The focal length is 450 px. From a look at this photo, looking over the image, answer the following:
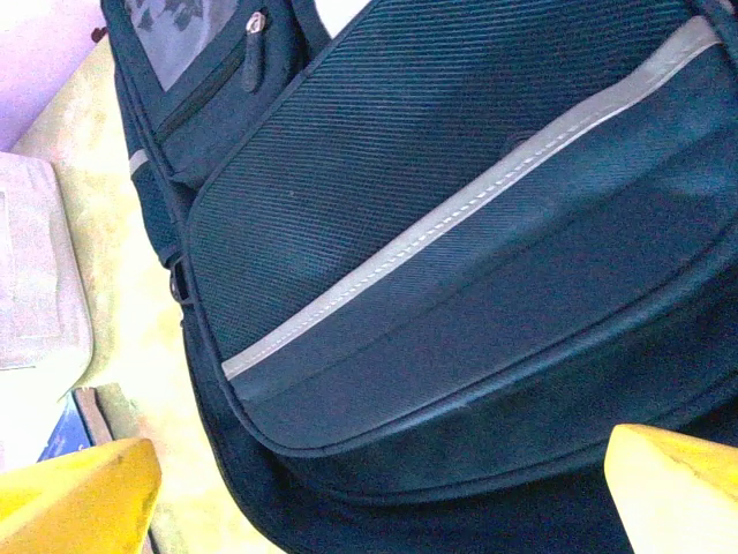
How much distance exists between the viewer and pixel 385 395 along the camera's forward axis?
0.548 ft

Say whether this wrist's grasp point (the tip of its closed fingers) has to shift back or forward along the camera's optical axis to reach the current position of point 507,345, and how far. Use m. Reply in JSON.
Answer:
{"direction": "forward", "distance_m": 0.049}

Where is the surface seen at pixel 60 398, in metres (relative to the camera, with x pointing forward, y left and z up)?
(0.456, 0.320, -0.124)

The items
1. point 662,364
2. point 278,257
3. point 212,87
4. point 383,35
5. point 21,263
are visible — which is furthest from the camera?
point 21,263

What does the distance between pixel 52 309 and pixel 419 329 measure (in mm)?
382

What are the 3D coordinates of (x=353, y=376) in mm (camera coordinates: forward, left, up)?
(178, 7, -39)

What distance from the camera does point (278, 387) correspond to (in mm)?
204

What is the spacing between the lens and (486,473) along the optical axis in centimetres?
16.1

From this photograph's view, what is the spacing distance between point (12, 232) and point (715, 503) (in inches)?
19.78

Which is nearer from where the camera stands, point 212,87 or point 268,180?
point 268,180

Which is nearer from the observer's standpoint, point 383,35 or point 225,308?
point 383,35

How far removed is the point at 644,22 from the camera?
0.125 m

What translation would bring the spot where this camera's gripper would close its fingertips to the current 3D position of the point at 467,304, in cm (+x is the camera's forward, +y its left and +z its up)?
(5.9, -3.1, 2.8)

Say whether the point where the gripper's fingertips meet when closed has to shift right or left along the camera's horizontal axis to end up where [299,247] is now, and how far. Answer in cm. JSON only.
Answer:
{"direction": "left", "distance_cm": 3.4}

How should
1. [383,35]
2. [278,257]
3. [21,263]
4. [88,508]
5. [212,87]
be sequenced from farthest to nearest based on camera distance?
[21,263] > [212,87] > [278,257] > [383,35] > [88,508]

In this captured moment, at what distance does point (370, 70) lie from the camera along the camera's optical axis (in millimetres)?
182

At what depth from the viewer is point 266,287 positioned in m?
0.214

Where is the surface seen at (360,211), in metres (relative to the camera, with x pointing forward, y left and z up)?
(0.182, 0.005, 0.027)

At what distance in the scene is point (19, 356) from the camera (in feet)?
1.201

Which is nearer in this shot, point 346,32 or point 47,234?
point 346,32

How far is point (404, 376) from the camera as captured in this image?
16.3 cm

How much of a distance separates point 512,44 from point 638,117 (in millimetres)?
51

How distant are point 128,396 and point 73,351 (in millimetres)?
73

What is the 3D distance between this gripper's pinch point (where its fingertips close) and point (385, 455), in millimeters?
100

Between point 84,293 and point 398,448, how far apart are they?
386 mm

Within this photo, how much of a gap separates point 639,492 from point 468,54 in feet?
0.469

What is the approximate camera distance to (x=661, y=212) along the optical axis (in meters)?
0.121
